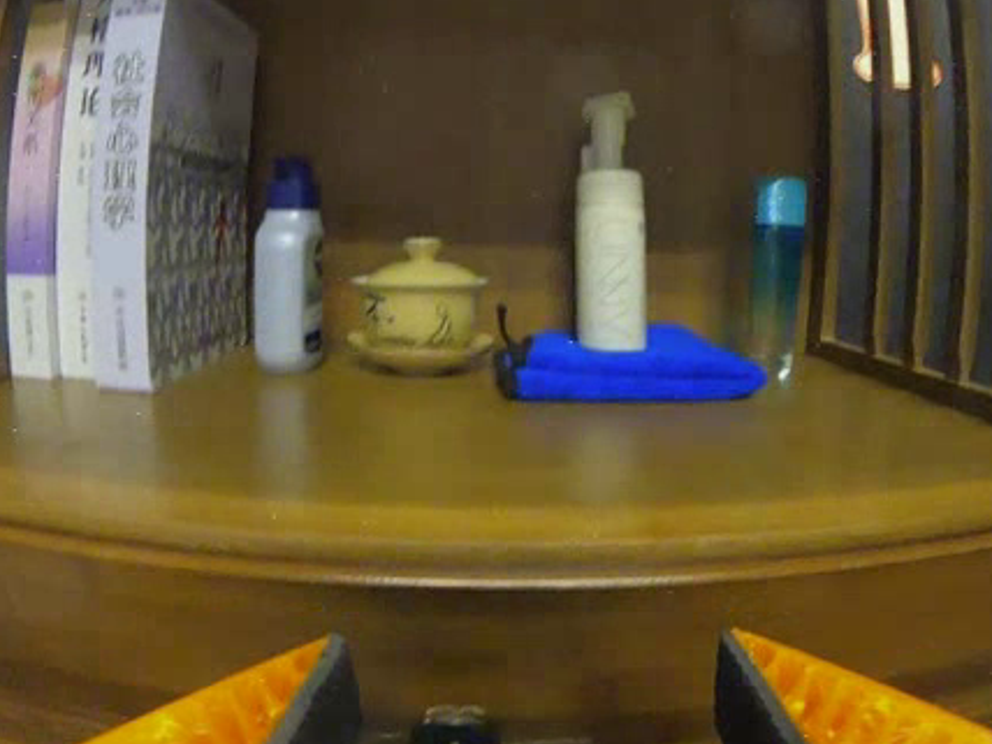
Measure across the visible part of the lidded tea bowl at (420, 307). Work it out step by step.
True size ~ 6.9 cm
Opposite edges: (360, 303), (480, 303)
Size in the image = 480 - 360 = 120 px
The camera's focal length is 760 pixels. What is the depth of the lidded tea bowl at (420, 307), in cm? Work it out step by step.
Distance from the camera = focal length * true size / size in the image = 760 * 6.9 / 120 = 43.7 cm
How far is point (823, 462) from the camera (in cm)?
28.6
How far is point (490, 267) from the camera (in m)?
0.54
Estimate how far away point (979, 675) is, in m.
0.21
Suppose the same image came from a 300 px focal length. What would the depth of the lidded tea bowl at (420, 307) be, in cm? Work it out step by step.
Distance from the camera = focal length * true size / size in the image = 300 * 6.9 / 120 = 17.2 cm
